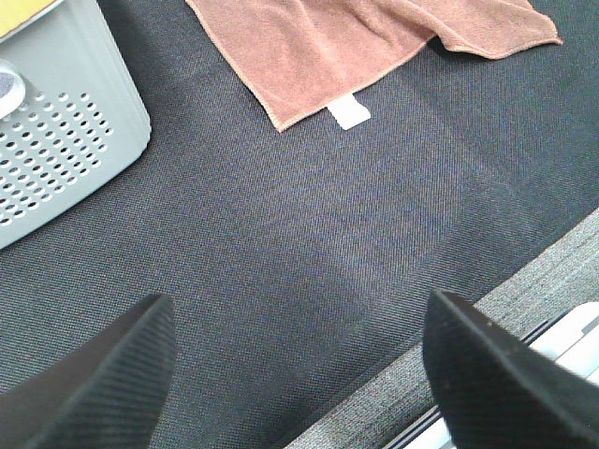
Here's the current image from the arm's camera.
Prompt: Please estimate how far the towel at (375, 43) lies ahead of the gripper tips along its pointing axis. Report lengths in centimeters. Leave out the unit.
Response: 35.7

Prompt: Calculate the gripper-frame translation, excluding approach, that aligns the gripper with the towel at (375, 43). Report lengths in centimeters. Leave out the unit. Count right and up as positive.
Response: [+7.8, +5.9]

